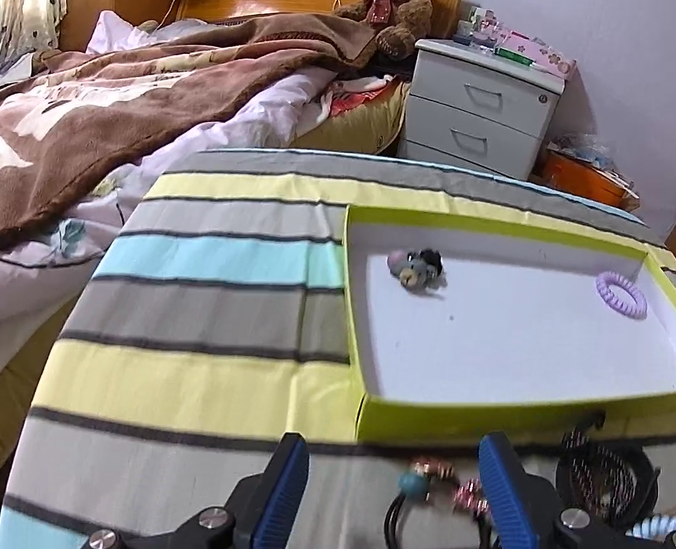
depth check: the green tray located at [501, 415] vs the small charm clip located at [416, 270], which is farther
The small charm clip.
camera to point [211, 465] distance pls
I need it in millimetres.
About 152 mm.
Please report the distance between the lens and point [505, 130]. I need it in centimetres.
About 93.0 cm.
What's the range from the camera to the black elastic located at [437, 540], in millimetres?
About 132 mm.
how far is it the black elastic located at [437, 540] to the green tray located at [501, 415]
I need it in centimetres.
About 6.2 cm.
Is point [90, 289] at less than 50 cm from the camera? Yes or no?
Yes.
